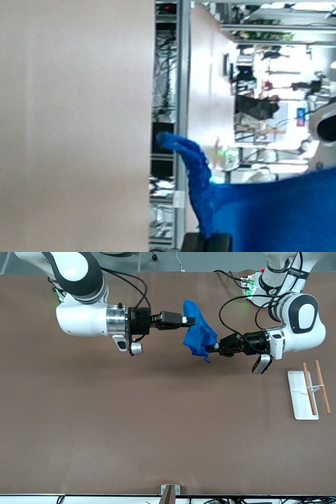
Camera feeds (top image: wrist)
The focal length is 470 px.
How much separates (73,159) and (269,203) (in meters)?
0.78

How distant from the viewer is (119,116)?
1.18 m

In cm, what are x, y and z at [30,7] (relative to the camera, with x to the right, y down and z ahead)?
(-21.4, -18.8, 76.5)

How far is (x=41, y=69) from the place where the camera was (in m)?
0.81

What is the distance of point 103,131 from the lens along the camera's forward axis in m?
1.09

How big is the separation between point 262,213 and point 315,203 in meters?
0.02

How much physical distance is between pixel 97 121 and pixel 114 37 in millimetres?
215

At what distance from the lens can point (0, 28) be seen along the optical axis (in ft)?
2.27

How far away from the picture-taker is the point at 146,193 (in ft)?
4.76

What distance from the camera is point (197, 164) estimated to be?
171 millimetres

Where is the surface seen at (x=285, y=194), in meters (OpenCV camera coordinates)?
(0.051, 0.030, 0.198)

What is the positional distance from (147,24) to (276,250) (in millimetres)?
1252

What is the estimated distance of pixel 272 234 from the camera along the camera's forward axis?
0.622 ft

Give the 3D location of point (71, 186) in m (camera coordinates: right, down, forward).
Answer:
(-0.183, 0.116, 0.945)

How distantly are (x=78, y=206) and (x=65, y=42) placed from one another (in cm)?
32.9

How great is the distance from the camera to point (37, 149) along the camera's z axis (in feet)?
2.66

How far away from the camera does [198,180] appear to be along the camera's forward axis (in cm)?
16.9
